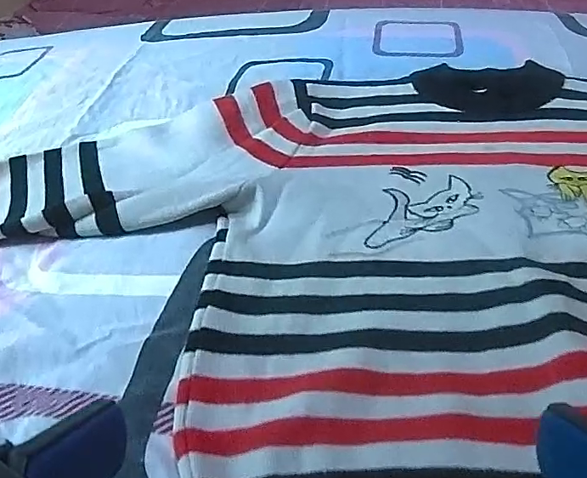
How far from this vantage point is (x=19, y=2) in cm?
175.7

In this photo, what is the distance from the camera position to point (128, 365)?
1.252 feet

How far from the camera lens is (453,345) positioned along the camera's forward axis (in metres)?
0.367

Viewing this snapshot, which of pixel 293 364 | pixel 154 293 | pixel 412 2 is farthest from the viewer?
pixel 412 2

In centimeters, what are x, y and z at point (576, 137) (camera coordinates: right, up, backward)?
(25.7, 9.5, -53.3)

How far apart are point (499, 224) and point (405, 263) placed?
8.4 cm

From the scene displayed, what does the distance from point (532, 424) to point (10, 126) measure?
61.4 centimetres

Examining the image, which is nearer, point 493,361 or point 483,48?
point 493,361

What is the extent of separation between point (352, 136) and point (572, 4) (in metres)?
1.190

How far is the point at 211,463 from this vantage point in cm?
32.2

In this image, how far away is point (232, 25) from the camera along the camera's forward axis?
821mm

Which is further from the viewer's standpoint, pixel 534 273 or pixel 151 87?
pixel 151 87

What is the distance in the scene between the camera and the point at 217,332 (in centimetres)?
39.2

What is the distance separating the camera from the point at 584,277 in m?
0.399

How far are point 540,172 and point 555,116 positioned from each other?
101 millimetres

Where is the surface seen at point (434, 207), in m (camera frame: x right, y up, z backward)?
(0.107, 0.024, -0.475)

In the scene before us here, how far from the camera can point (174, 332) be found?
40.1 centimetres
